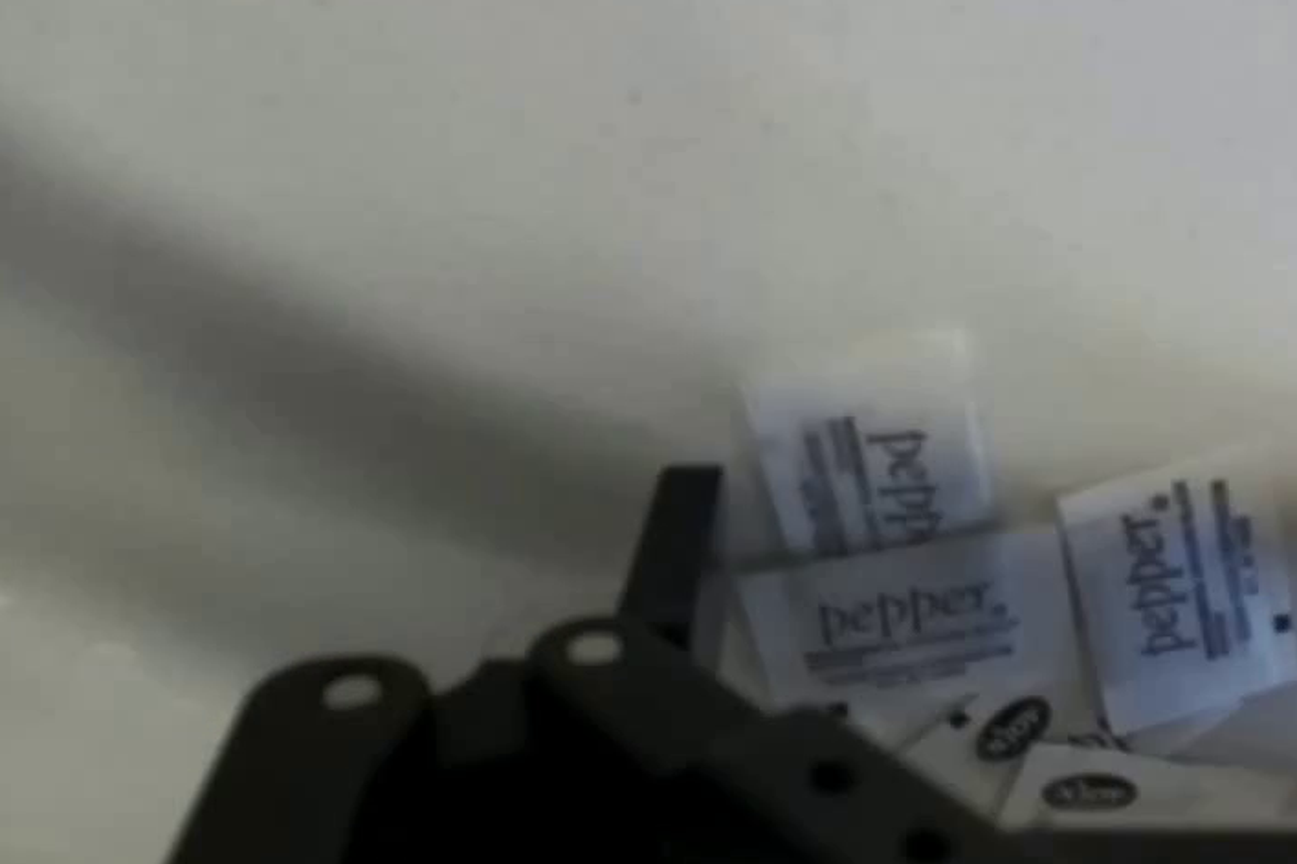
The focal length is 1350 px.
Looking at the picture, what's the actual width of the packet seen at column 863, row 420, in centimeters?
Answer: 2.6
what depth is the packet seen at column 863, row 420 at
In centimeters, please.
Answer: 15.4
